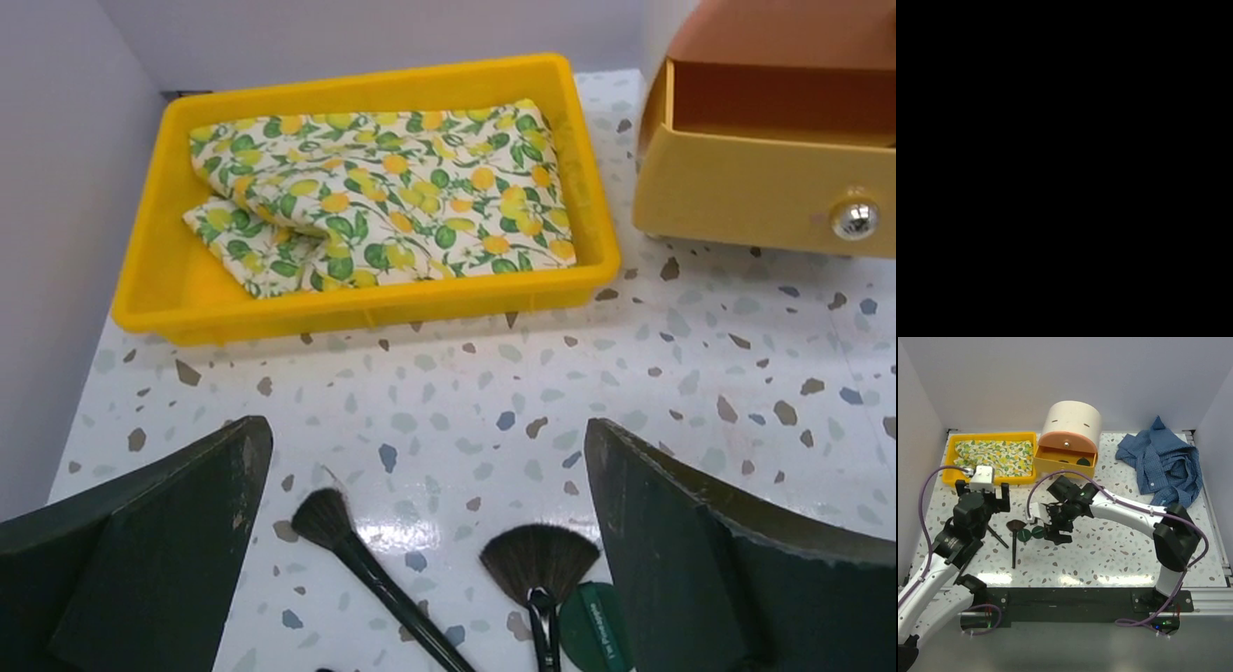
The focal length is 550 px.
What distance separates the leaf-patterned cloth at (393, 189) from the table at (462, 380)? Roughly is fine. 7 in
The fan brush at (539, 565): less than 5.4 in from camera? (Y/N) N
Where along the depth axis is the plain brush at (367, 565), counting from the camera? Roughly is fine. 14 in
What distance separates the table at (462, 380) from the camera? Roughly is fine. 16 in
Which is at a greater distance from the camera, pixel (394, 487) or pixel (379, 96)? pixel (379, 96)
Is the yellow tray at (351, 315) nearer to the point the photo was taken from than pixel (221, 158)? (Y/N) Y
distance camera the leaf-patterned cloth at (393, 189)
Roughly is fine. 18 in
